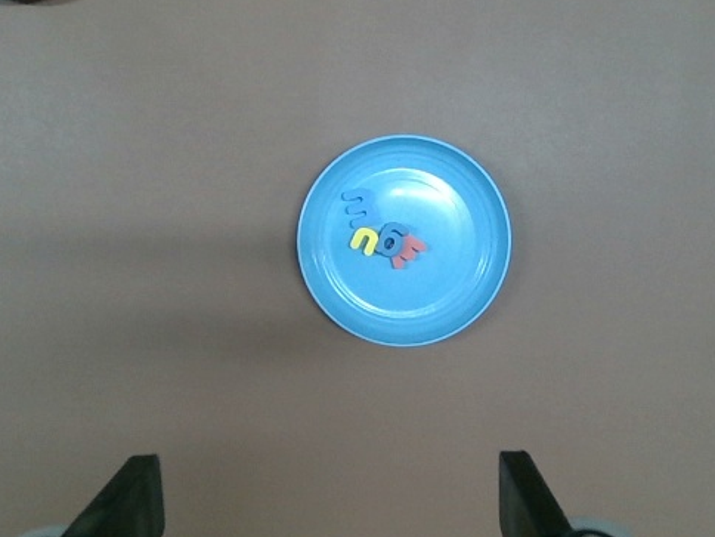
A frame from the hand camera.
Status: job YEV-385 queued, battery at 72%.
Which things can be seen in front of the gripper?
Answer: A blue plate and several foam characters
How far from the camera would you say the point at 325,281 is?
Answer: ~549 millimetres
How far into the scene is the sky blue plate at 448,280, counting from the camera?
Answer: ~549 millimetres
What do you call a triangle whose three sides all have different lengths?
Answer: A scalene triangle
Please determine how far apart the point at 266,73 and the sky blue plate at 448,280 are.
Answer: ~261 millimetres
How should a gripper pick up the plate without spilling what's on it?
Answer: Grip the rim and keep it level
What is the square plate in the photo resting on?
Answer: The plate is actually round, and it rests on a plain brownish-grey surface.
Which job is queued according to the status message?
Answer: The queued job is YEV-385.
